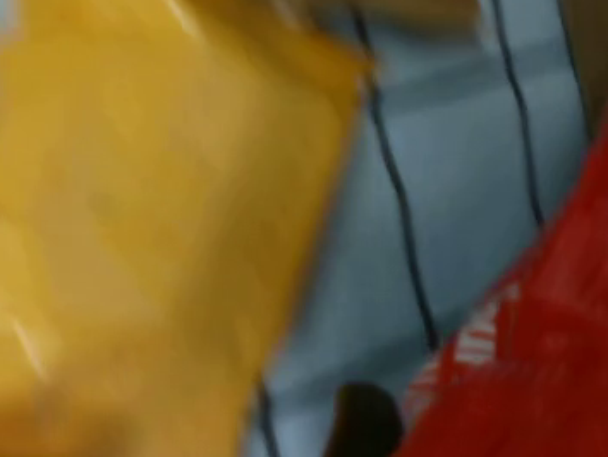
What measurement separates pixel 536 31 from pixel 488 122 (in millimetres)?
23

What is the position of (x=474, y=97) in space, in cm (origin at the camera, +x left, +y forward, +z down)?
(-3.6, 21.7, -2.8)

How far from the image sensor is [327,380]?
197 millimetres

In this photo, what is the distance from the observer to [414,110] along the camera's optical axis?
0.208 m

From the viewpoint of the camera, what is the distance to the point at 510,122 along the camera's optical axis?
0.224 m

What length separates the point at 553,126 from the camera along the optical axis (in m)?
0.228

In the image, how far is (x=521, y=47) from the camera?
22.3cm

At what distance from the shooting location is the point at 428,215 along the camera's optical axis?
212 millimetres

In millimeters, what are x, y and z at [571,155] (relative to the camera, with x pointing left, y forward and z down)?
(-59, 231, -16)

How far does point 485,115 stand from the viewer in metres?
0.220

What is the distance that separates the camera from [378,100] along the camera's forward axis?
0.664 feet

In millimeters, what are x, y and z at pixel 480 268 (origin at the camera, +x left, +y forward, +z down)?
(-37, 220, 8)

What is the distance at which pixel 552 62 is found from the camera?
0.226 metres
